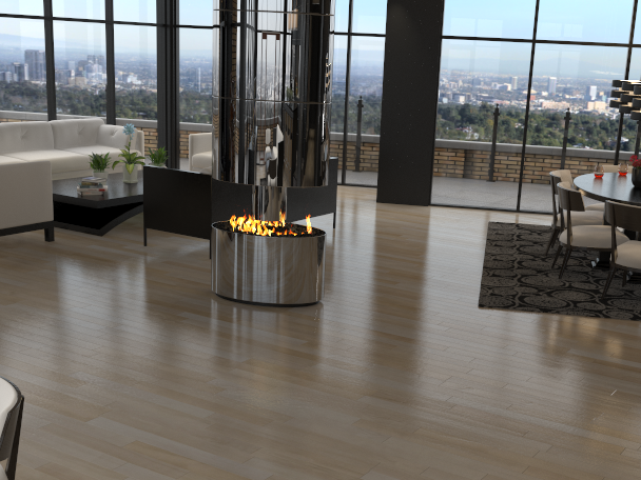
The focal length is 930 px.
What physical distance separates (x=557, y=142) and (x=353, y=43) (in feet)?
10.4

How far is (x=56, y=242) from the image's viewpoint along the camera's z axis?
28.6 feet

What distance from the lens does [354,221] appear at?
1037cm

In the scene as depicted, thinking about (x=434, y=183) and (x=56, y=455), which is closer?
(x=56, y=455)

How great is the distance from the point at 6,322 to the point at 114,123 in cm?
663

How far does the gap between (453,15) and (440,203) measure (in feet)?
7.41

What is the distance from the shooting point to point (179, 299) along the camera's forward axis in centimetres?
696

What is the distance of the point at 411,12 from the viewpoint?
440 inches

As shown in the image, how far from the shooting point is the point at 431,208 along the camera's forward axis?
11.4 m

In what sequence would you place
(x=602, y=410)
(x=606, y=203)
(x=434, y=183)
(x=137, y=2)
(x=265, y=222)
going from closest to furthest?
1. (x=602, y=410)
2. (x=265, y=222)
3. (x=606, y=203)
4. (x=434, y=183)
5. (x=137, y=2)

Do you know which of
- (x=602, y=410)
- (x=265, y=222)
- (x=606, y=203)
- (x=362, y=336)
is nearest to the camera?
(x=602, y=410)

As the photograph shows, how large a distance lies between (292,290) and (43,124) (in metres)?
5.61

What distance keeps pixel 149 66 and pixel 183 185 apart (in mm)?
5149

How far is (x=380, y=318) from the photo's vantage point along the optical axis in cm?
666

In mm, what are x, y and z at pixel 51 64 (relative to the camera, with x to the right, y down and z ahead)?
(-3249, -2106, 11557)

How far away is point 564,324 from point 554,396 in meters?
1.53

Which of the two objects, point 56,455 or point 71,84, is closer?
point 56,455

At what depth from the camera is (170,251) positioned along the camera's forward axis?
8.55 meters

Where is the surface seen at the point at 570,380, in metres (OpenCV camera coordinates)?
(1.51, 0.85, 5.51)

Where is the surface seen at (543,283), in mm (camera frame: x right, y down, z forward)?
(1891, 372, 7821)

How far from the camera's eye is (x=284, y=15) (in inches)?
252

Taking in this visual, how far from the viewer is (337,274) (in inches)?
312

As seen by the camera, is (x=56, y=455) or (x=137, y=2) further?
(x=137, y=2)
